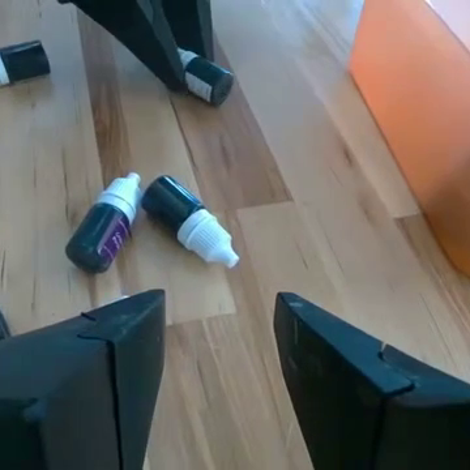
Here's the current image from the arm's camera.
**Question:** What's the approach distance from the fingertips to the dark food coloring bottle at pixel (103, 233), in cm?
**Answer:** Something like 6.1 cm.

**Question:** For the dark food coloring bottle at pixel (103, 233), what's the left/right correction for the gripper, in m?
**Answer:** 0.043 m left to line up with the dark food coloring bottle at pixel (103, 233).

